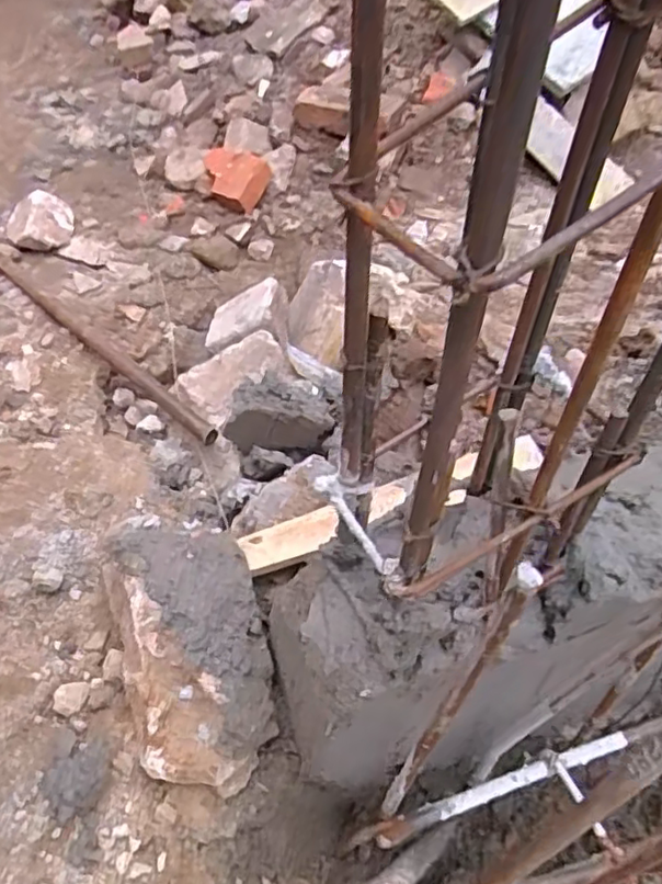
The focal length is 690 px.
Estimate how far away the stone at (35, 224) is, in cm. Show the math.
Edge pixels: (5, 225), (74, 225)
Real size ~ 10.5 cm
Size in the image = 74 - 5 = 69 px
Distance = focal length * real size / size in the image = 690 * 10.5 / 69 = 105.0 cm
